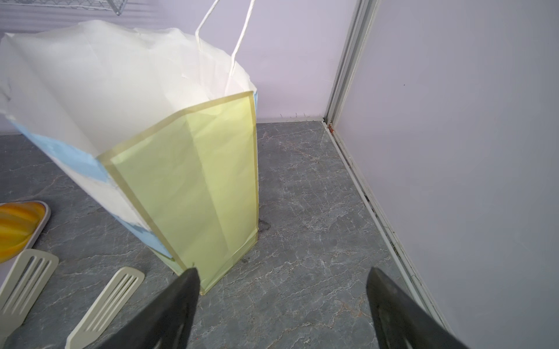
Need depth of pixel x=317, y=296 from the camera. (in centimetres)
Approx. 30.7 centimetres

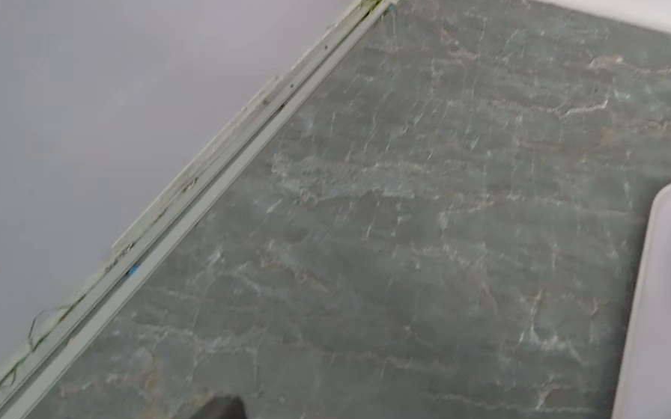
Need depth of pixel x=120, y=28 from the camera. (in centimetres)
Approx. 34.9 centimetres

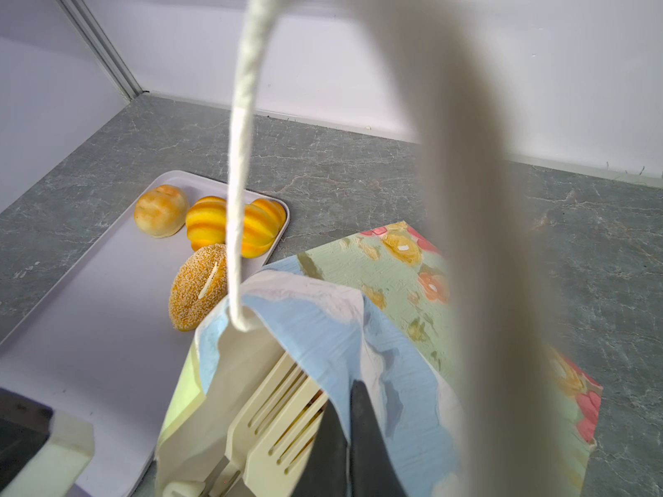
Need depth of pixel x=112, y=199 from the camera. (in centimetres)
Approx. 51.7 centimetres

